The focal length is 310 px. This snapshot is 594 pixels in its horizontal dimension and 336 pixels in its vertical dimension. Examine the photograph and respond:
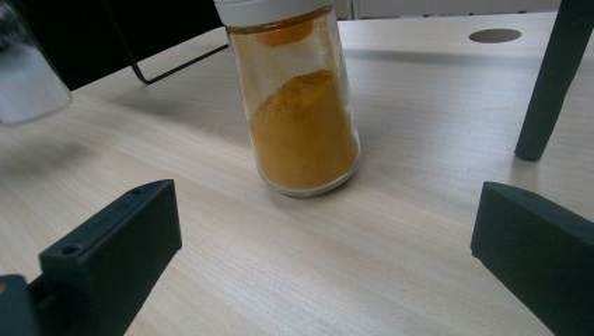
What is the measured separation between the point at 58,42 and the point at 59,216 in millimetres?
566

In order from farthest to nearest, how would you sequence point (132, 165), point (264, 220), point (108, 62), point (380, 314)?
point (108, 62) > point (132, 165) > point (264, 220) > point (380, 314)

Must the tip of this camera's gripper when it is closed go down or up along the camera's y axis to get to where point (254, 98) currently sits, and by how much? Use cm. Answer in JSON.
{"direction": "up", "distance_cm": 5.2}

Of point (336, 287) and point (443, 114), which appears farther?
point (443, 114)

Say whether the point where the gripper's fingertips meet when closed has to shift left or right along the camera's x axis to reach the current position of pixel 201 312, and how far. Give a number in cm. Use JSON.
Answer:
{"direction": "left", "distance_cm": 6.2}

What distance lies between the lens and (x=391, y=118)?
291mm

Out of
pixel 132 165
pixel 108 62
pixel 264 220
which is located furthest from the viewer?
pixel 108 62

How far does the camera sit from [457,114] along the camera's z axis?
0.276m

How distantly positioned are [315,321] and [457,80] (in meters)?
0.294

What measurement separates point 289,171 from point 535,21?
1.442 feet

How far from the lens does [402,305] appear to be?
0.501 feet

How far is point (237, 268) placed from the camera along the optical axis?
0.613 feet

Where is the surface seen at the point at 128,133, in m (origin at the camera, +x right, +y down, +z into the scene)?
(-0.199, -0.042, 0.360)

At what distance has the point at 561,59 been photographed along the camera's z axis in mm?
164

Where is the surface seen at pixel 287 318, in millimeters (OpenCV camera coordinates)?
(-4, 78, 158)

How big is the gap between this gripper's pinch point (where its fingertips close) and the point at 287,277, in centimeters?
8.5

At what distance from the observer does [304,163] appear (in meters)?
0.204

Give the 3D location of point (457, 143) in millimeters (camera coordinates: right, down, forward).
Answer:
(130, -21, 244)

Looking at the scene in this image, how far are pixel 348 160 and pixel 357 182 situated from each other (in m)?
0.022

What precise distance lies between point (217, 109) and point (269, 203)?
0.193 metres

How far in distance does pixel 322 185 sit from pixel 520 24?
16.28 inches

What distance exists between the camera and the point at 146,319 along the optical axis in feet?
0.556

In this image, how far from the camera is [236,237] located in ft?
0.677

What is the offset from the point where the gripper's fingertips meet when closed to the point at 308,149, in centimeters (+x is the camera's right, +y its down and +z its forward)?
(0.0, -2.1, 8.7)

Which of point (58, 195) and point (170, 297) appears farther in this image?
point (58, 195)

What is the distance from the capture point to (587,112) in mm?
245

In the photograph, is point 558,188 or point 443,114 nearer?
point 558,188
